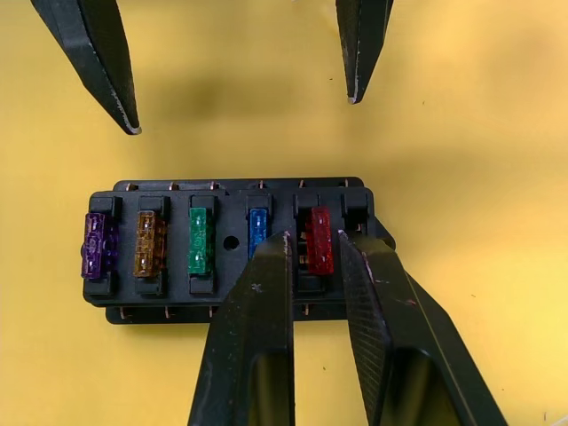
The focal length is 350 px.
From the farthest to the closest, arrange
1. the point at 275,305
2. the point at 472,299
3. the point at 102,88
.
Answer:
the point at 472,299 > the point at 102,88 > the point at 275,305

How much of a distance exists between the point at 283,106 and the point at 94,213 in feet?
0.273

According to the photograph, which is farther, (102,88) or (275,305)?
(102,88)

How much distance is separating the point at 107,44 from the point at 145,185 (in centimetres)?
4.8

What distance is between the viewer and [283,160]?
0.138 meters

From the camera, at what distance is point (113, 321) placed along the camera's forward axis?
11.9 cm

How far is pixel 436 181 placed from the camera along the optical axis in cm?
13.7

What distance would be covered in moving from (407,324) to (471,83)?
12.6 cm

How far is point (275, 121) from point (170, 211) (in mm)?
60

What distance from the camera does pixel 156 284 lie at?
10.1 centimetres

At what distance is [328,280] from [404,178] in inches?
2.16

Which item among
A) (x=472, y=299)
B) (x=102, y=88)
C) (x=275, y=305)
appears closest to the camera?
(x=275, y=305)

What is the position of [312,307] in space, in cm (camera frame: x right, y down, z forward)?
(1.0, 3.4, 12.2)

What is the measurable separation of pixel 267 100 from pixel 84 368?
4.86 inches

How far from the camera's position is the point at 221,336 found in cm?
6.0

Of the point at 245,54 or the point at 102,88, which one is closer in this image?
the point at 102,88

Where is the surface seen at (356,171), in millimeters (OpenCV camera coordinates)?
(28, -16, 136)

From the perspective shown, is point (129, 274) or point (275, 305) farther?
point (129, 274)

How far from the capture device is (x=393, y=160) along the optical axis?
13.8 centimetres

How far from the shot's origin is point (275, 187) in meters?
0.126

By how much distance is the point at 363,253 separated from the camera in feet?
0.266

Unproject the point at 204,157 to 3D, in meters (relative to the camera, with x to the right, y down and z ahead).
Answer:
(-0.032, -0.021, 0.137)

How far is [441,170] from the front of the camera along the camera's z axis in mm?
138
